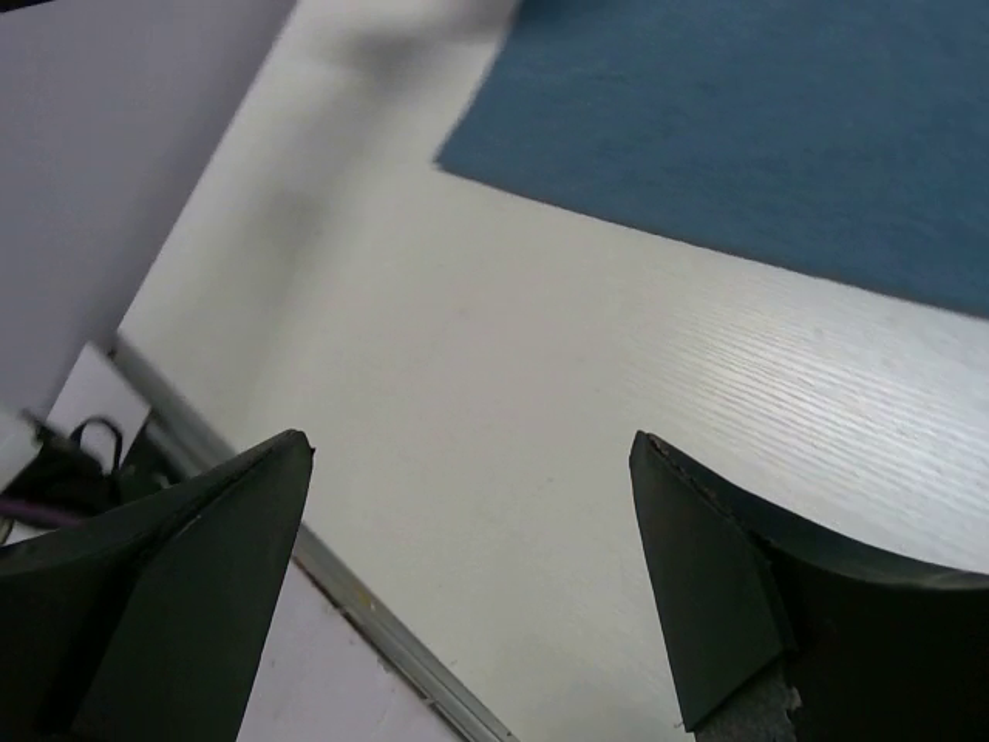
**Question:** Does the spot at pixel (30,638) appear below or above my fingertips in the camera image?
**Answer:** Below

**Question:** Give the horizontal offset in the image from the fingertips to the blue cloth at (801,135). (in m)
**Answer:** Right by 0.184 m

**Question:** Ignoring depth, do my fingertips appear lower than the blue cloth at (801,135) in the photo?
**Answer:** Yes

